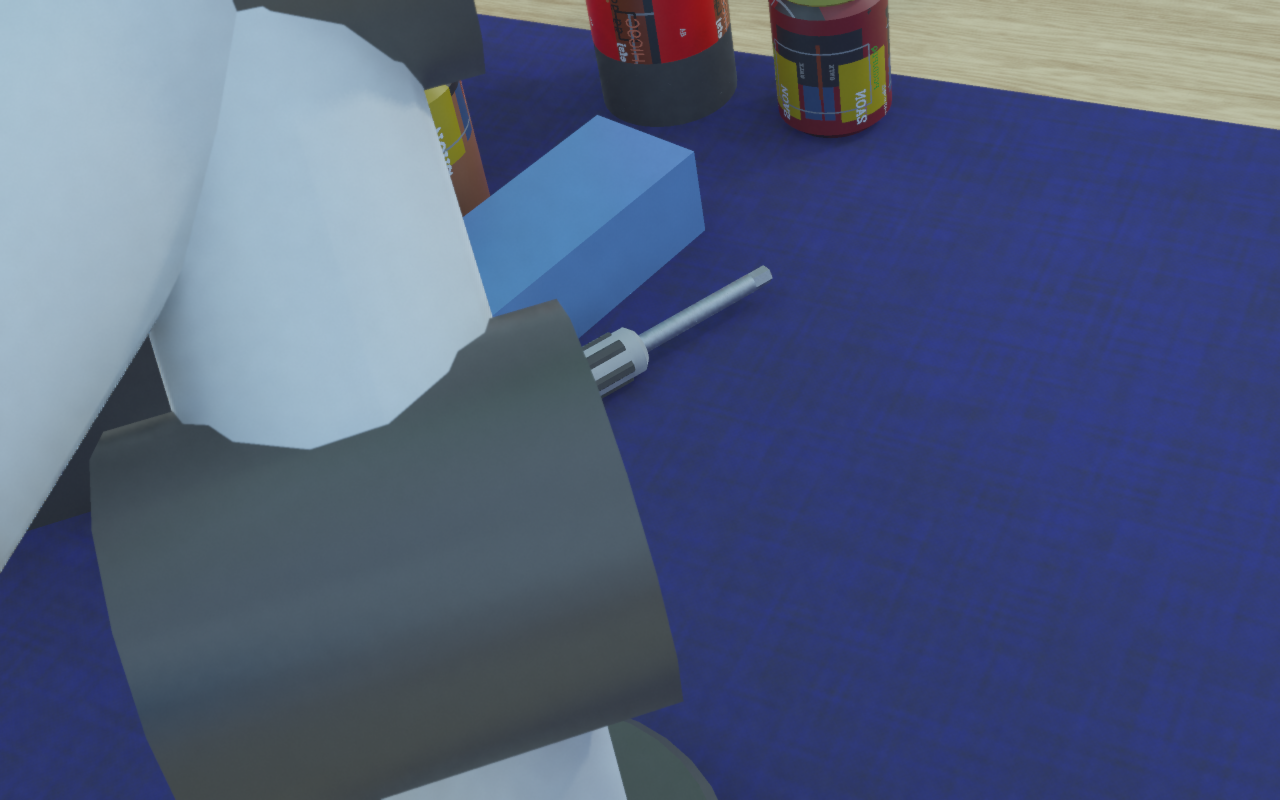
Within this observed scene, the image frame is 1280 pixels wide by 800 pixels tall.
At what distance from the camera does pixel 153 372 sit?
0.682 metres

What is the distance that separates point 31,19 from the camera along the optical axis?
346mm

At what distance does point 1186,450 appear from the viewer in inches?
25.78

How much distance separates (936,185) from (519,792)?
474 mm

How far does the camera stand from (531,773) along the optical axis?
0.419 metres

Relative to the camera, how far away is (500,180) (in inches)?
33.90

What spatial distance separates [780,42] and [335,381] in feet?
1.644

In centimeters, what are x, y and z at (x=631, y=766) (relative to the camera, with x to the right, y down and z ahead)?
(-0.3, 12.4, 54.2)

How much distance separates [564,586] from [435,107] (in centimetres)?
44.9

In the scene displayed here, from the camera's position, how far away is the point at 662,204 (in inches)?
30.27

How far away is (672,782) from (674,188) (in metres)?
0.330

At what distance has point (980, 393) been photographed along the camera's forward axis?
69.5cm

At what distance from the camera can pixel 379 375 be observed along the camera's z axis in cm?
37.2

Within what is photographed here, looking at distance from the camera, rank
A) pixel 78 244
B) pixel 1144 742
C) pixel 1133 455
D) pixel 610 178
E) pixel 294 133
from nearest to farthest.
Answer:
pixel 78 244 < pixel 294 133 < pixel 1144 742 < pixel 1133 455 < pixel 610 178

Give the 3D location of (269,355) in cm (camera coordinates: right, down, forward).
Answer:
(-8.6, -1.0, 37.0)

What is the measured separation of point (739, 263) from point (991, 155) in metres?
0.147

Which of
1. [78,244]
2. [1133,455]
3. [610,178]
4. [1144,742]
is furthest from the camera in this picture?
[610,178]

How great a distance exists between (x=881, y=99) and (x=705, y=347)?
0.188 m

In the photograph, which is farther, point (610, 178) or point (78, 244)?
point (610, 178)

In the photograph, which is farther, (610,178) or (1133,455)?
(610,178)

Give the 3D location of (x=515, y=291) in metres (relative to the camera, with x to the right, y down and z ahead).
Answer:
(-0.056, -0.048, 0.714)

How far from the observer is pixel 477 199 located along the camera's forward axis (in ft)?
2.674

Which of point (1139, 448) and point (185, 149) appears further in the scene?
point (1139, 448)
